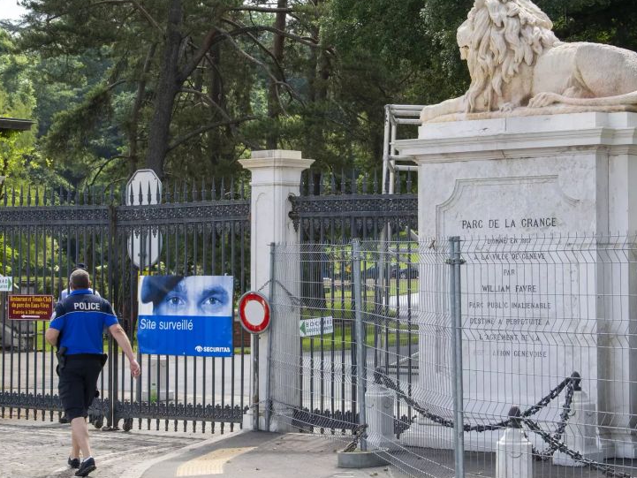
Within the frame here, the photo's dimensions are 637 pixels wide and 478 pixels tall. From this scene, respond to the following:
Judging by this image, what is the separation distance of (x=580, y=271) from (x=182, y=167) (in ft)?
79.7

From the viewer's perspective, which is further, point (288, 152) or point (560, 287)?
point (288, 152)

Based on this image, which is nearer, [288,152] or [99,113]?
[288,152]

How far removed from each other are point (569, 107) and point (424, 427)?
3.02m

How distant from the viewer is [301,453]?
1091 cm

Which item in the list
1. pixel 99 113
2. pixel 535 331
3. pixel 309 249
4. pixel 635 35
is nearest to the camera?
pixel 535 331

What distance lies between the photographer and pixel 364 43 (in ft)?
78.1

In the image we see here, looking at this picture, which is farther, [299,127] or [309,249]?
[299,127]

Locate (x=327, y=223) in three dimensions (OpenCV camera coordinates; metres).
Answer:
(0.09, -0.16, 12.12)

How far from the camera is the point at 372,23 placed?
2357 centimetres

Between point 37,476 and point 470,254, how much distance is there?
415 centimetres

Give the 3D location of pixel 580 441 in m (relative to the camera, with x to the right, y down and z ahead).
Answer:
(2.03, 1.57, 9.40)

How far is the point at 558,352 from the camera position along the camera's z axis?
32.4 feet

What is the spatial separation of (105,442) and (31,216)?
3.18m

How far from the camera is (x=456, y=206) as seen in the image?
10.5 metres

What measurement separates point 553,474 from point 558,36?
15221 mm

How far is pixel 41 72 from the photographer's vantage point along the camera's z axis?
1291 inches

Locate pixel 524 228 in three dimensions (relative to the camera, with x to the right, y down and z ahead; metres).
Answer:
(1.71, -0.09, 10.06)

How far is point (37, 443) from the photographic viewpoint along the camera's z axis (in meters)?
12.4

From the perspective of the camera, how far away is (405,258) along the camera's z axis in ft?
39.1

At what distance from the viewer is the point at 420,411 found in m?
9.17

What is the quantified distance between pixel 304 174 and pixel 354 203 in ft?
57.8

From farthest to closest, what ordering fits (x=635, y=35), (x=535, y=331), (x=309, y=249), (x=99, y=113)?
(x=99, y=113) > (x=635, y=35) > (x=309, y=249) > (x=535, y=331)
